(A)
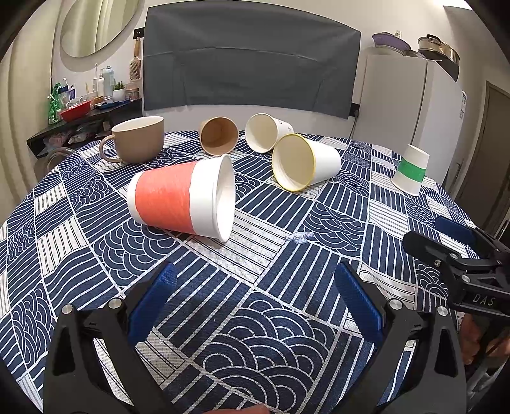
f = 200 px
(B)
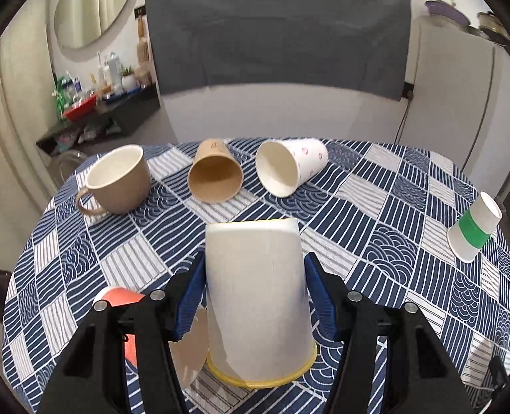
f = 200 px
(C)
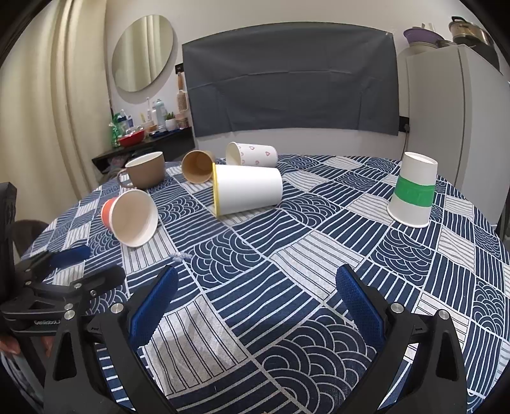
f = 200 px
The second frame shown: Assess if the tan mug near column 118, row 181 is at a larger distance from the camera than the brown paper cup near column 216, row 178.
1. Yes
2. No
2. No
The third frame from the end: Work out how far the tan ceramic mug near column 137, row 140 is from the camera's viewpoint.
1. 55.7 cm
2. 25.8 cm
2. 25.8 cm
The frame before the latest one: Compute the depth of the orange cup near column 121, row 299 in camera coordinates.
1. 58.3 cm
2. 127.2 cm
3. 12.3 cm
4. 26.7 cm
3. 12.3 cm
